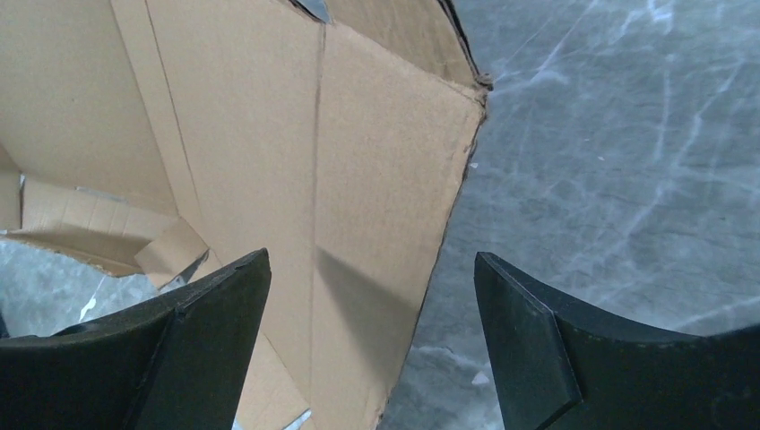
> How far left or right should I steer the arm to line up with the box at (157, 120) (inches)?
Left 6.8 inches.
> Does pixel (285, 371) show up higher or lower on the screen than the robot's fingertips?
Lower.
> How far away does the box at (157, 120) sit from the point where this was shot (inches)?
About 11.8 inches.
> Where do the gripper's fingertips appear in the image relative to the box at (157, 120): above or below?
Below.
